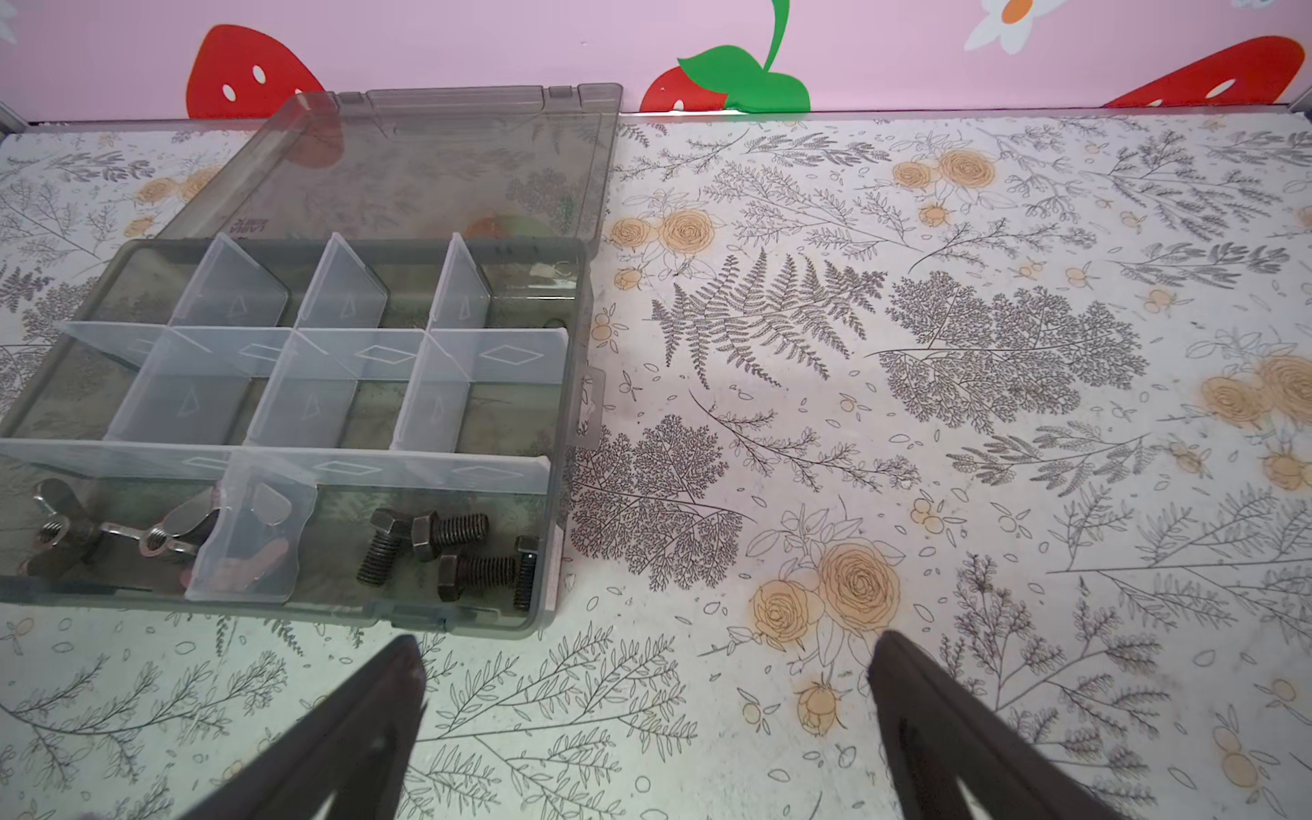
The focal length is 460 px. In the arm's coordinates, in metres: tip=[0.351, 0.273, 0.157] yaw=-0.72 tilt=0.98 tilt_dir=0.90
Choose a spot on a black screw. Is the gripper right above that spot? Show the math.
Black screw: pixel (389, 522)
Spot straight below the gripper: (666, 666)
Gap right in the image ~ -0.135 m
Gap up in the image ~ 0.060 m
Image right, in the arm's axes = (cos(yaw), sin(yaw)) = (cos(-0.72), sin(-0.72)) = (0.752, -0.659)
Image up, in the arm's axes = (-sin(yaw), cos(yaw)) = (0.659, 0.752)
Move = gap right * image right + gap up * image up = -0.135 * (0.752, -0.659) + 0.060 * (0.659, 0.752) = (-0.062, 0.134) m
New position = tip + move = (0.351, 0.273) + (-0.062, 0.134) = (0.289, 0.407) m
Length of the move = sqrt((-0.062)**2 + 0.134**2) = 0.148 m
Lined up (within 0.02 m)? 0.148 >= 0.02, so no
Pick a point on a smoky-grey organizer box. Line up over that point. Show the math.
Smoky-grey organizer box: pixel (330, 357)
Spot straight below the gripper: (666, 666)
Gap right in the image ~ -0.187 m
Gap up in the image ~ 0.148 m
Image right, in the arm's axes = (cos(yaw), sin(yaw)) = (cos(-0.72), sin(-0.72)) = (0.752, -0.659)
Image up, in the arm's axes = (-sin(yaw), cos(yaw)) = (0.659, 0.752)
Move = gap right * image right + gap up * image up = -0.187 * (0.752, -0.659) + 0.148 * (0.659, 0.752) = (-0.043, 0.235) m
New position = tip + move = (0.351, 0.273) + (-0.043, 0.235) = (0.308, 0.508) m
Length of the move = sqrt((-0.043)**2 + 0.235**2) = 0.239 m
Lined up already (within 0.02 m)? 0.239 >= 0.02, so no
